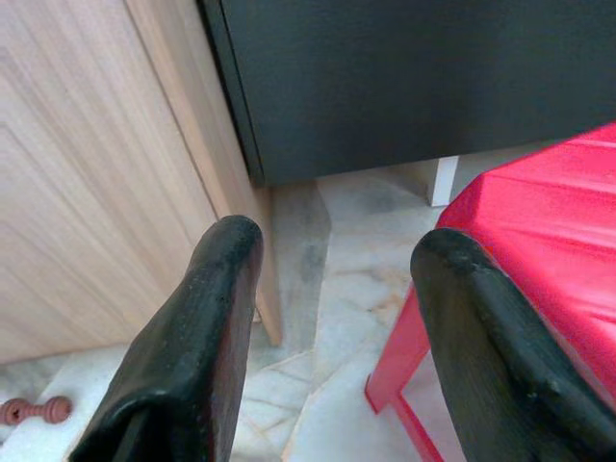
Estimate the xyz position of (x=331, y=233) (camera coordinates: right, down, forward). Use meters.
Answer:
(0.042, 0.013, 0.867)

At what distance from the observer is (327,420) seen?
23.83 inches

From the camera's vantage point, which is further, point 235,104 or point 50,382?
point 50,382

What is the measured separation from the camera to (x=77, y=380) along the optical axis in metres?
0.686

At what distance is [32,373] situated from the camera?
0.703m

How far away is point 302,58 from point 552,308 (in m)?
0.410

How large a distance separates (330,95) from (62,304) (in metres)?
0.466

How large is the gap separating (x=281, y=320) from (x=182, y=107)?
0.477 meters

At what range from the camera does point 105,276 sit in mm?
497

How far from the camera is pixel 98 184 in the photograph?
388mm

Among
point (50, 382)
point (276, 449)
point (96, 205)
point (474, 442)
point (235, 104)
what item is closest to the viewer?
point (474, 442)

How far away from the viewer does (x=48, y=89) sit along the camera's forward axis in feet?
1.026

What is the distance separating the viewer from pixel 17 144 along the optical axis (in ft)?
1.138

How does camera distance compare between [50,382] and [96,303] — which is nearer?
[96,303]

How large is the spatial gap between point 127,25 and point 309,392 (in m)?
0.559

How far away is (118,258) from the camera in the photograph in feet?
1.557

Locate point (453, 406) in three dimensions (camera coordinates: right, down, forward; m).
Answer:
(0.029, 0.037, 0.080)

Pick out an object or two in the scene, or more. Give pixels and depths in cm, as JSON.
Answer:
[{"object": "marble floor", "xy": [337, 290], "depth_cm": 76.4}]
